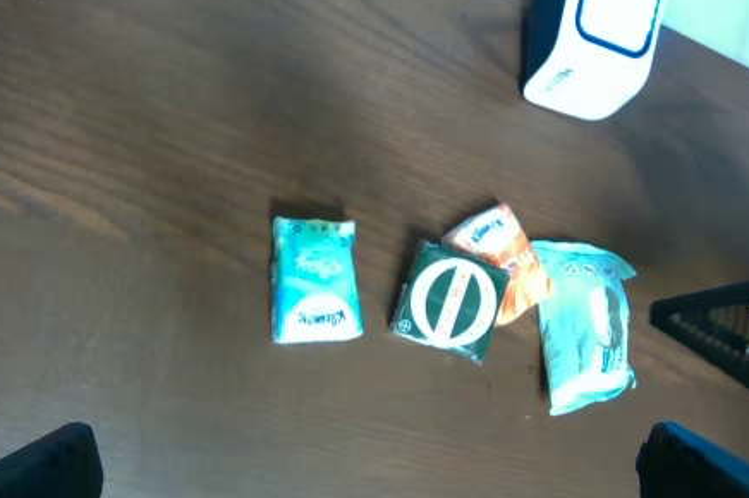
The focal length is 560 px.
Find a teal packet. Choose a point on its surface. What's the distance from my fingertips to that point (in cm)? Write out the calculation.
Where the fingertips would meet: at (360, 455), depth ≈ 9.5 cm
Teal packet: at (316, 301), depth ≈ 33.0 cm
Forward = object depth - fingertip depth = 33.0 - 9.5 = 23.5 cm
Right of the fingertips ≈ -2.8 cm
Down from the fingertips ≈ -0.8 cm
Straight-line distance = √(forward² + right² + down²) = √(23.5² + (-2.8)² + (-0.8)²) = 23.7 cm
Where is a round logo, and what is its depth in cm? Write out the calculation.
Pixel: (469, 273)
Edges: (440, 262), (467, 342)
Span in the image = √((467 - 440)² + (342 - 262)²) = 84 px
Actual span ≈ 5.4 cm
Depth = focal length × actual span / span in the image = 560 × 5.4 / 84 = 36.0 cm
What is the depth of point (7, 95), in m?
0.326
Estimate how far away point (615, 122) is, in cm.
49.6
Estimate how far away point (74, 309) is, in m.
0.314
